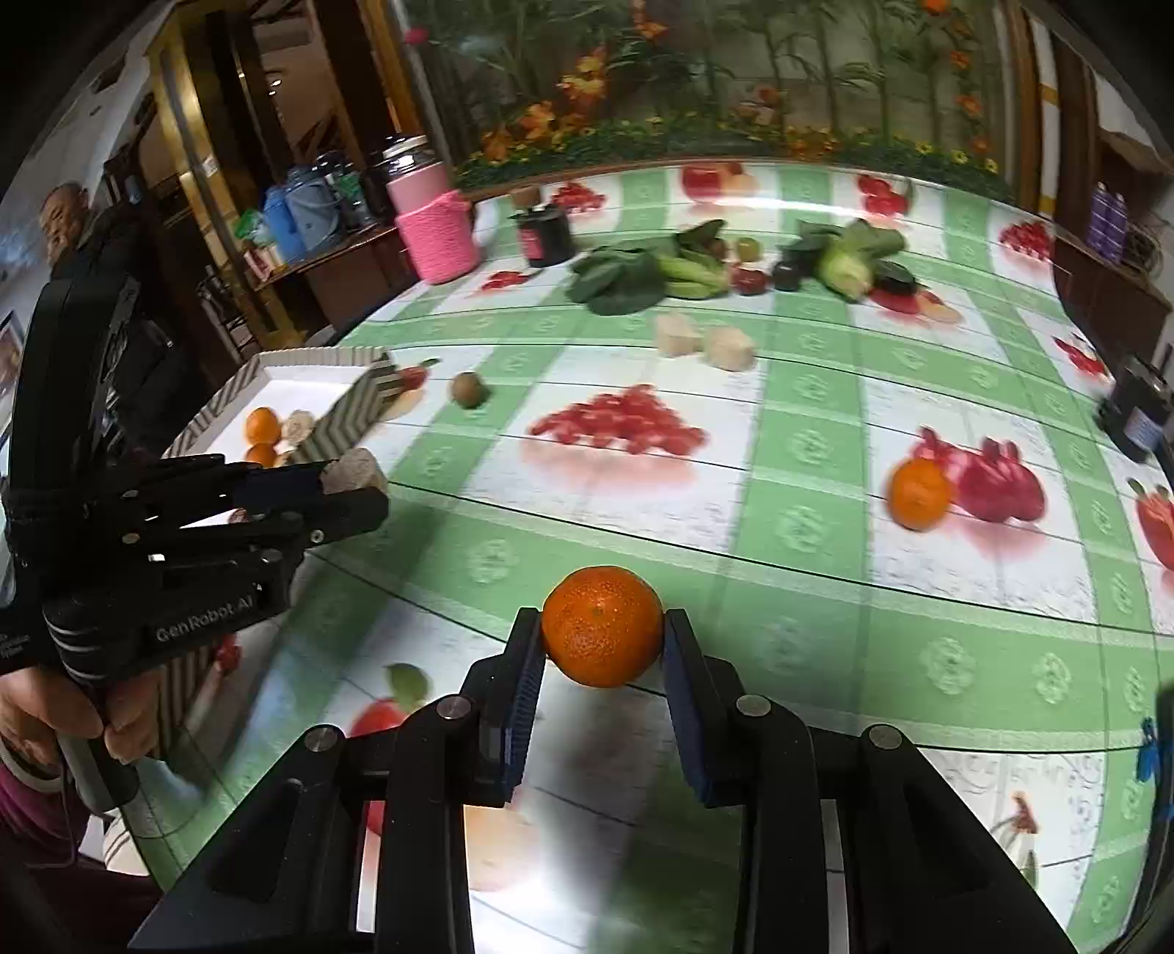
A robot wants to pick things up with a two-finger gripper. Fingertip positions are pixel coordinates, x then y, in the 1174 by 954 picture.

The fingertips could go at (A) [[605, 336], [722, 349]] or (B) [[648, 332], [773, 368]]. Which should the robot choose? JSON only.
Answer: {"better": "B", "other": "finger_hits_object"}

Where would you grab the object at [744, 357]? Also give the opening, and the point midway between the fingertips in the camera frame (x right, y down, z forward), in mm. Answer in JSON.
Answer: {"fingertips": [[645, 342], [769, 361]], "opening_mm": 80, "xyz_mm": [64, -94, 258]}

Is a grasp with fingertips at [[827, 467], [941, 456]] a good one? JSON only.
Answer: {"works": false, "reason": "misses"}

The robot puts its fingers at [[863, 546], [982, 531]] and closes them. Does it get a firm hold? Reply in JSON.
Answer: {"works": false, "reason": "slips"}

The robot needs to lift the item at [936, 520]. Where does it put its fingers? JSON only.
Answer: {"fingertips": [[864, 478], [960, 536]]}

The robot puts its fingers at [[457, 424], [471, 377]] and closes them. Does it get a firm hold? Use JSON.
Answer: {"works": true}

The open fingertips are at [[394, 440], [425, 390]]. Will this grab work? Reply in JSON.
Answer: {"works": false, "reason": "misses"}

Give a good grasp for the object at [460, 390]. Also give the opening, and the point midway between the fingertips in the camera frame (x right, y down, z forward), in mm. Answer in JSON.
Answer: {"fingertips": [[445, 404], [493, 394]], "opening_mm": 34, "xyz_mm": [-82, -66, 270]}

